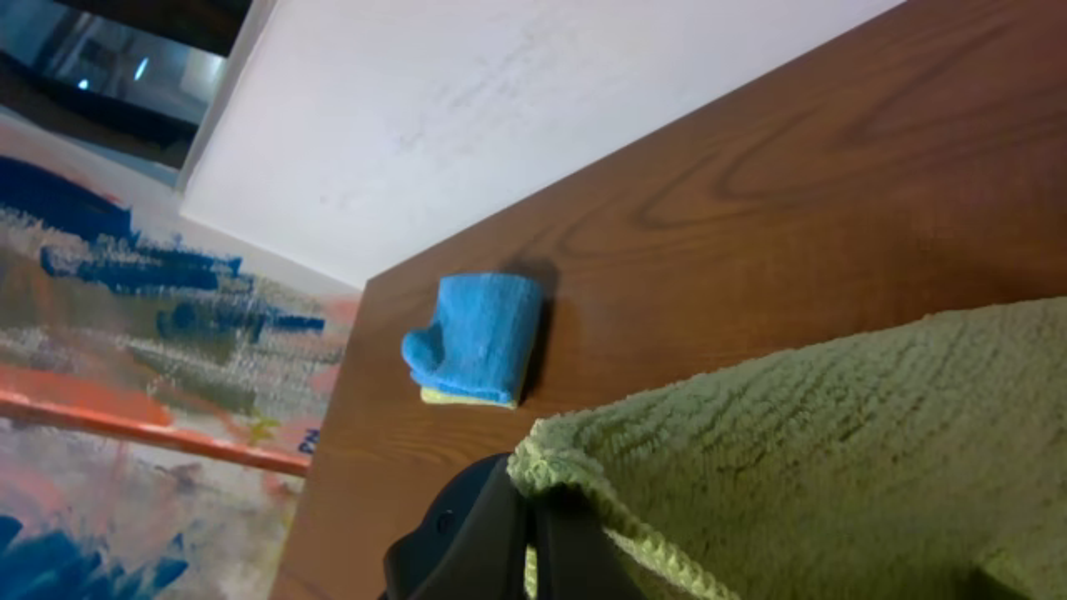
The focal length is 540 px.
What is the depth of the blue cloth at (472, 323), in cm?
57.9
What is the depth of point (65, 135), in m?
1.020
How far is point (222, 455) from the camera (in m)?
1.120
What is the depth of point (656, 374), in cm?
45.1
